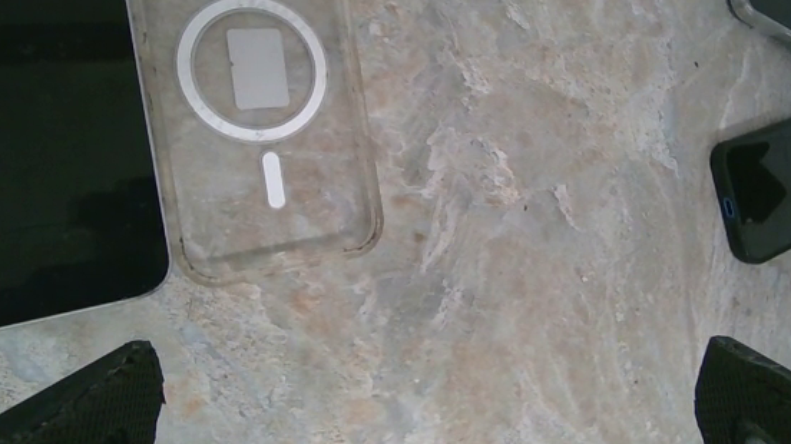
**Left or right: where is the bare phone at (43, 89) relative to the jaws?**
left

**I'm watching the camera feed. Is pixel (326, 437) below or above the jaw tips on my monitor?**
below

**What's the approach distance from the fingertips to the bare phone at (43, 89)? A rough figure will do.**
10 centimeters

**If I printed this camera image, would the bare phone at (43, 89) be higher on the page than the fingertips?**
yes

